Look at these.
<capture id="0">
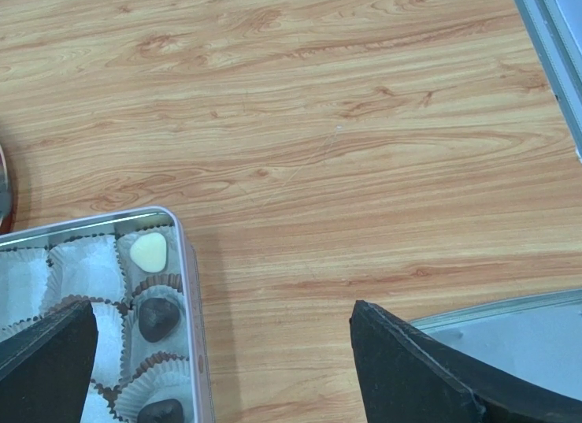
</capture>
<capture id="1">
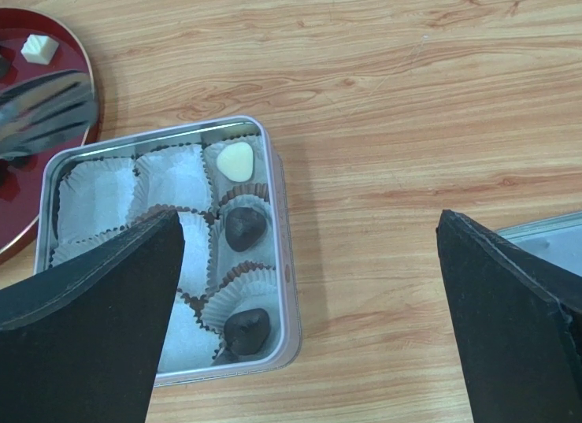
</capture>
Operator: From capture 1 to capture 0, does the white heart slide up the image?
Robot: no
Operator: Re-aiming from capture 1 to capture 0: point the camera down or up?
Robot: up
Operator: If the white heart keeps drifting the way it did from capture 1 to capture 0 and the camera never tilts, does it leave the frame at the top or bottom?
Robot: bottom
